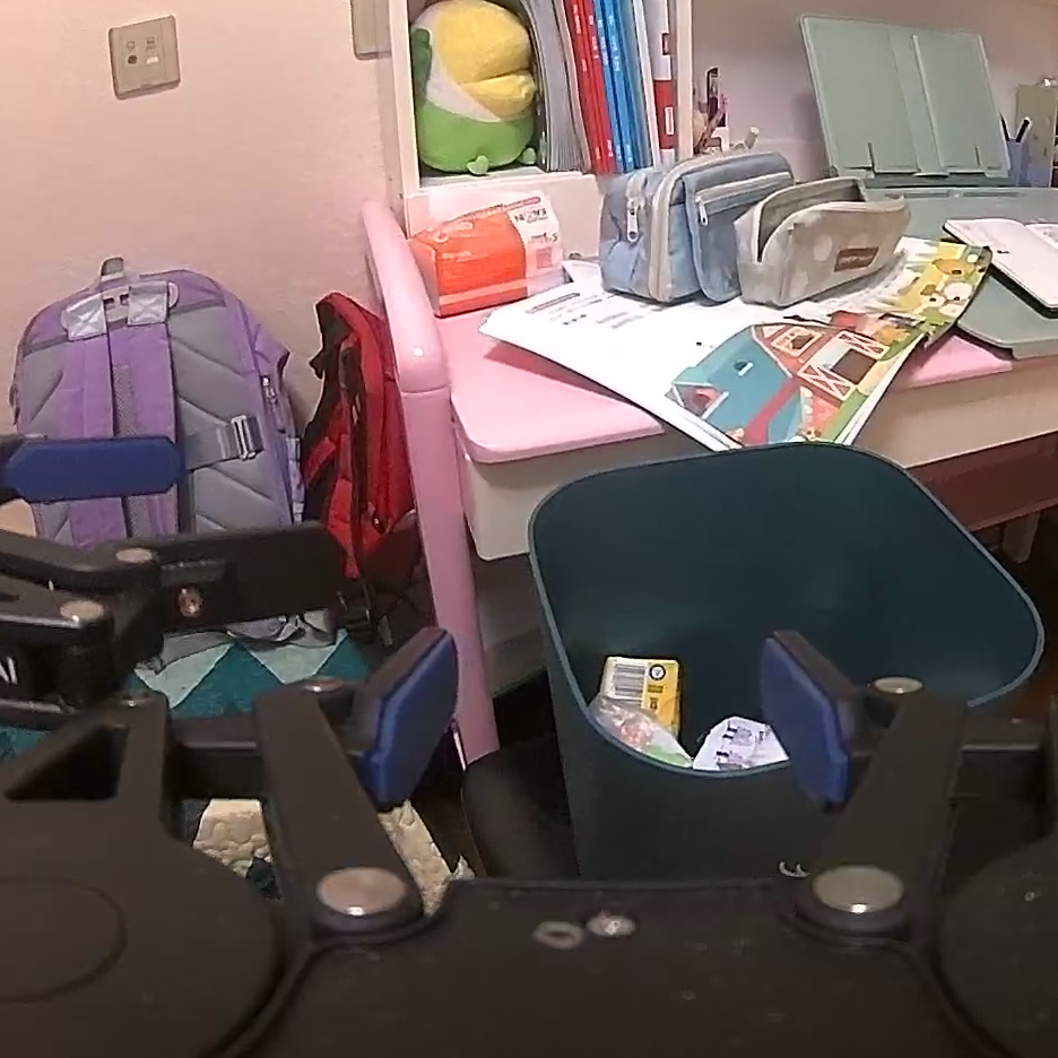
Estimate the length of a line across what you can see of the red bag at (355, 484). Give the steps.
Physical span ≈ 35.7 cm
Endpoints: (331, 294), (375, 636)
Apparent span = √((375 − 331)² + (636 − 294)²) = 345 px
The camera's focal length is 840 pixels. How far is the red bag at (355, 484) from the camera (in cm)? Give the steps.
Distance = focal length × physical span ÷ apparent span = 840 × 35.7 ÷ 345 = 86.9 cm
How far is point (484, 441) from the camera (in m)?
0.50
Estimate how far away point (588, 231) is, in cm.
81.3
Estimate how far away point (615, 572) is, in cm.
47.1
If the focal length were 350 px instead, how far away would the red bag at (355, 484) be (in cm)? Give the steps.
Distance = focal length × physical span ÷ apparent span = 350 × 35.7 ÷ 345 = 36.2 cm
